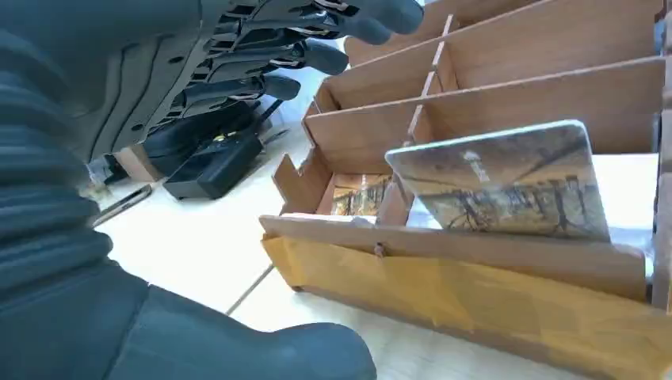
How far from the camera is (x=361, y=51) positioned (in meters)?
0.270

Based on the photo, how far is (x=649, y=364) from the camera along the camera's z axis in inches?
4.43

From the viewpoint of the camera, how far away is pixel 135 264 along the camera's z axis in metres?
0.432

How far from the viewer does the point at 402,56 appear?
0.227 metres

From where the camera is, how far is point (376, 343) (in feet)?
0.623

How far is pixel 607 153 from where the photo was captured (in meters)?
0.152
